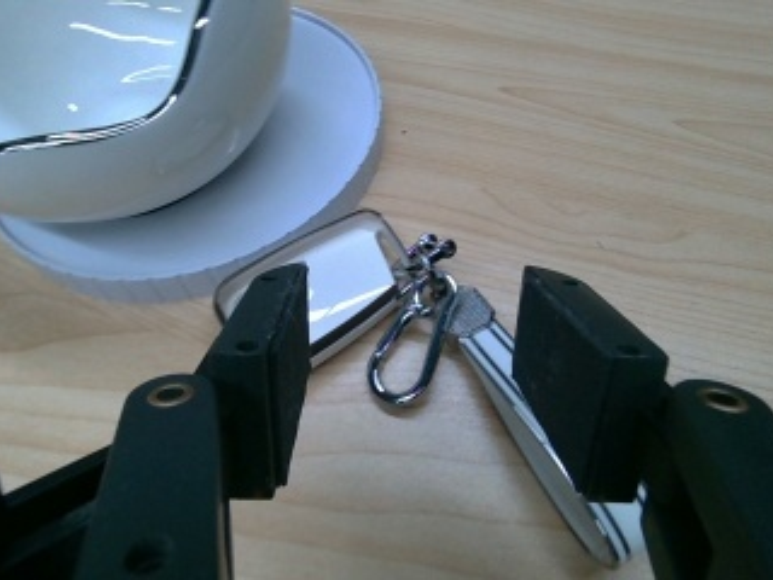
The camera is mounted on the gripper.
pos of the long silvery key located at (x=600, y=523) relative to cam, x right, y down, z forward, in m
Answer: (0.059, 0.061, 0.135)
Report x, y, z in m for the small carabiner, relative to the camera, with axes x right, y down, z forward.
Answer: (0.015, 0.006, 0.172)
